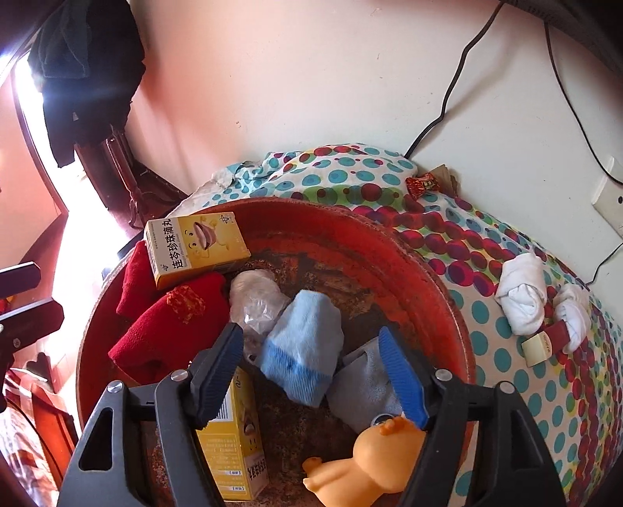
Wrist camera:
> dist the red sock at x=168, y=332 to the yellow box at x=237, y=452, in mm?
Around 89 millimeters.
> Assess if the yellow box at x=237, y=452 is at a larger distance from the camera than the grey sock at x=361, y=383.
No.
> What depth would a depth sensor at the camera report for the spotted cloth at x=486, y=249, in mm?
Around 233 millimeters.
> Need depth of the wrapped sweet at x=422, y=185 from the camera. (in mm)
Around 277 millimeters.
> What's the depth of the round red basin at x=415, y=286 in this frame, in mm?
Around 185 millimeters.
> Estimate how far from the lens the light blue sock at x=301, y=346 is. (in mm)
Around 134 millimeters.
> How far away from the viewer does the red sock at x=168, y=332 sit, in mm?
Around 135 millimeters.
